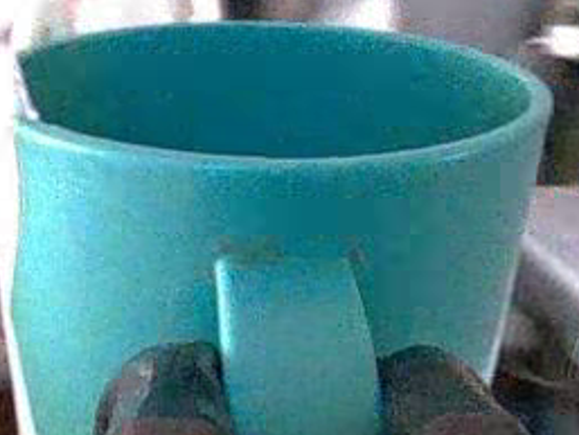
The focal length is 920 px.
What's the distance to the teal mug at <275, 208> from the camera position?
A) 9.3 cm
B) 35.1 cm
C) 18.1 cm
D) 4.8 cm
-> A
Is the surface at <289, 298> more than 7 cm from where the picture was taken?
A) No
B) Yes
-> B
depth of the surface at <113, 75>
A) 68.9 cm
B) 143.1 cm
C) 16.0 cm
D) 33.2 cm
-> C
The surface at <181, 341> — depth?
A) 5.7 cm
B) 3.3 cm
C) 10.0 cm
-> C
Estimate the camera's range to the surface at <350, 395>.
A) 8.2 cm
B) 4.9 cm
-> A
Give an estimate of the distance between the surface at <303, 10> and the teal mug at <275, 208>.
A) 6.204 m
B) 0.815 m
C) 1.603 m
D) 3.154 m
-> B
